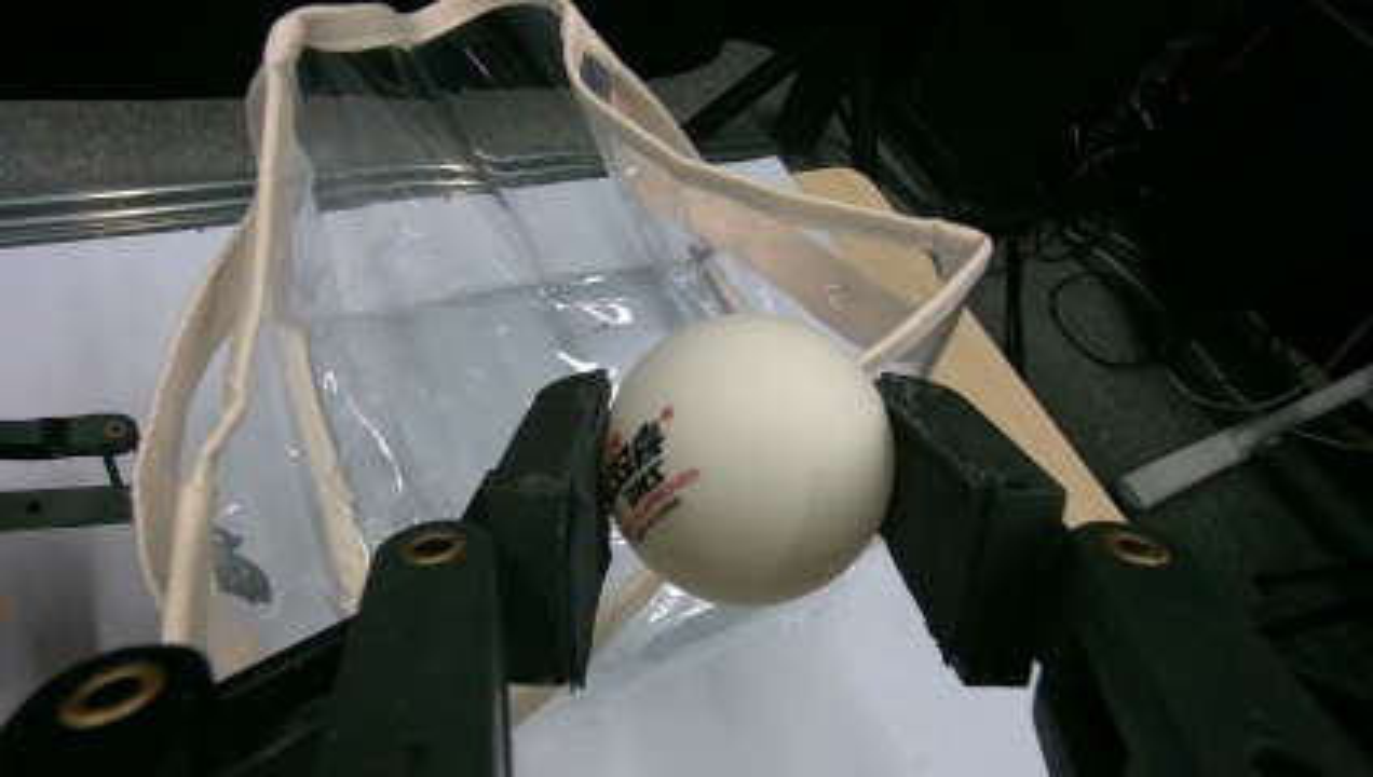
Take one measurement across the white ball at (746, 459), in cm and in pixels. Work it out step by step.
True span ≈ 3.6 cm
Edge pixels: (607, 459), (892, 459)
Span in pixels = 892 - 607 = 285 px
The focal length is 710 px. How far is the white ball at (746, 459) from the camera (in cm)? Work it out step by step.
Distance = focal length · true span / span in pixels = 710 · 3.6 / 285 = 9.0 cm
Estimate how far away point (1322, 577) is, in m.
1.105
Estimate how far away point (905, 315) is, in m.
0.242
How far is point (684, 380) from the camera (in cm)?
8.8
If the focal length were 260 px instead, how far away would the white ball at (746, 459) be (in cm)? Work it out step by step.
Distance = focal length · true span / span in pixels = 260 · 3.6 / 285 = 3.3 cm
